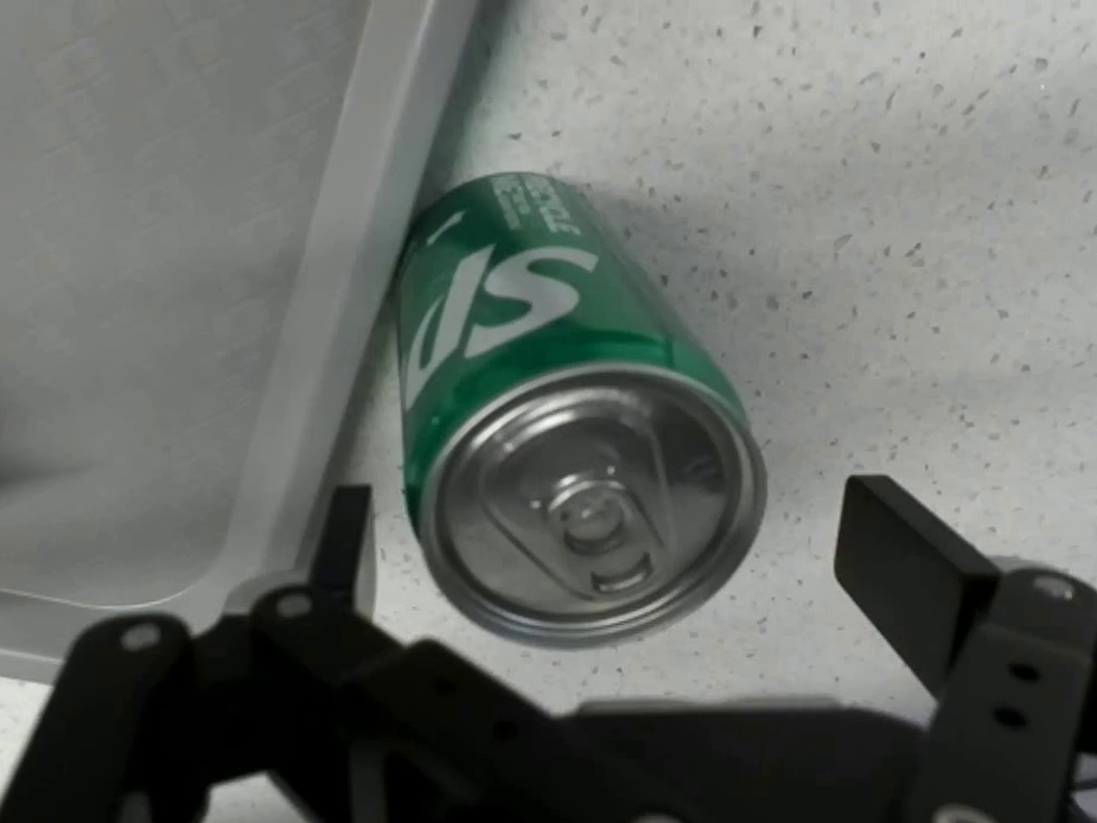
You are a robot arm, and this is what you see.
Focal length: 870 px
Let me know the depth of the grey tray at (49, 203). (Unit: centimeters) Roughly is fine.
About 20 centimeters.

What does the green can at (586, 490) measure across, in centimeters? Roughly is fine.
About 5 centimeters.

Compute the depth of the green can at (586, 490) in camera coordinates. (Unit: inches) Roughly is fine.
About 5 inches.

